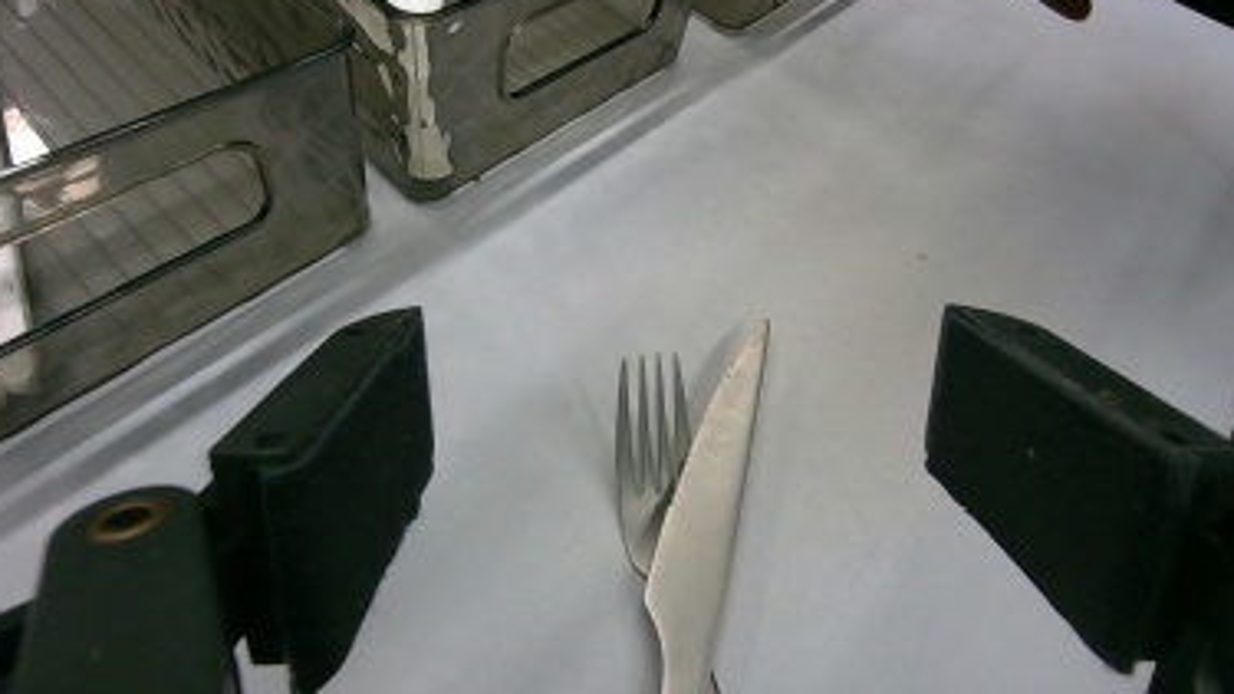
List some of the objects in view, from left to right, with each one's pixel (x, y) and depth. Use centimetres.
silver metal fork: [653, 439]; 21.7 cm
silver metal knife: [686, 583]; 19.2 cm

